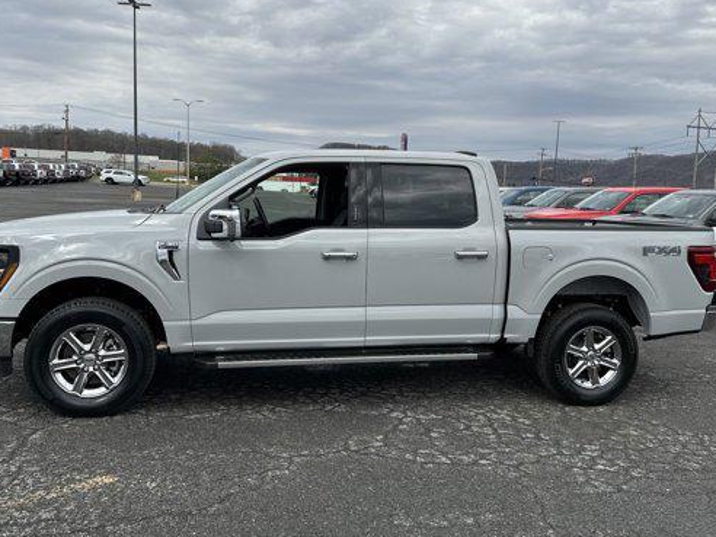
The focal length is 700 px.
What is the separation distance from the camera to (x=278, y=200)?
535 cm

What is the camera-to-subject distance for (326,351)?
5016 millimetres

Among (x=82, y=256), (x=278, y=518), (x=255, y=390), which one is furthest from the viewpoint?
(x=255, y=390)

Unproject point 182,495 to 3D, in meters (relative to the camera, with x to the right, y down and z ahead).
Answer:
(-0.92, 1.20, 3.76)

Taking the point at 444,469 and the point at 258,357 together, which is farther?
the point at 258,357

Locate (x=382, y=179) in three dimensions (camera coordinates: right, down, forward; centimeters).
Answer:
(18, -65, 513)

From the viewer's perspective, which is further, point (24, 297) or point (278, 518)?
point (24, 297)

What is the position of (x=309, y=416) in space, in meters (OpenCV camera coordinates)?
(-0.34, 1.04, 4.95)

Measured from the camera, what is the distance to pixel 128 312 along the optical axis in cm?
476

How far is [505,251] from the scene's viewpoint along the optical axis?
5144mm

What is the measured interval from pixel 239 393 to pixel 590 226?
3079mm

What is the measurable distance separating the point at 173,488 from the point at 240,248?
165 cm

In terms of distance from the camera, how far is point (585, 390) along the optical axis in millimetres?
5313

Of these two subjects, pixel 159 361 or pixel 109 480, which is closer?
pixel 109 480

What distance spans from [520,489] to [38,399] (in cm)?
347

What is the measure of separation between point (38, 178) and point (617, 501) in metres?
62.7

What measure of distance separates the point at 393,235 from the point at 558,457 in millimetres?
1832

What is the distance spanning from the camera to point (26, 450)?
169 inches

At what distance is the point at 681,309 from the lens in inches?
218

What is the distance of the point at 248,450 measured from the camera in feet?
14.3

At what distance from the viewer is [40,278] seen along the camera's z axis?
4662 millimetres

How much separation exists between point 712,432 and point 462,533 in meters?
2.40

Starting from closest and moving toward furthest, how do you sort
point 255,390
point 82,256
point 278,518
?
point 278,518 → point 82,256 → point 255,390
